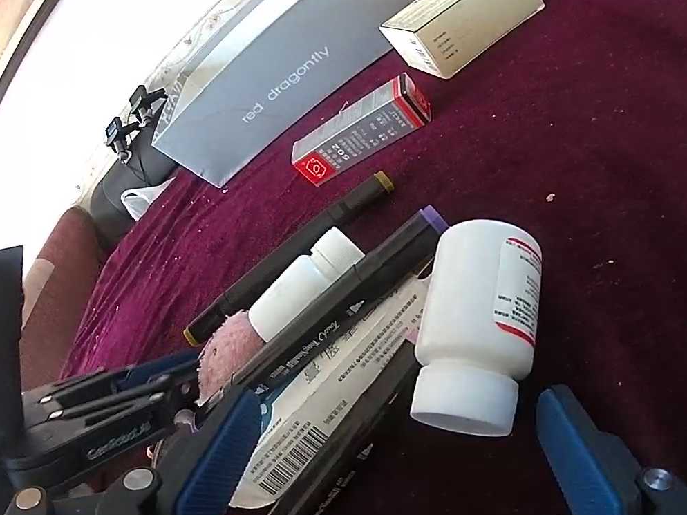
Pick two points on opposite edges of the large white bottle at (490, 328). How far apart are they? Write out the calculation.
True size ≈ 3.5 cm
Opposite edges: (421, 316), (536, 337)
Size in the image = √((536 − 421)² + (337 − 316)²) = 117 px
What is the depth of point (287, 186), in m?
0.328
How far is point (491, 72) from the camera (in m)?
0.241
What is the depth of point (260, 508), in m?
0.165
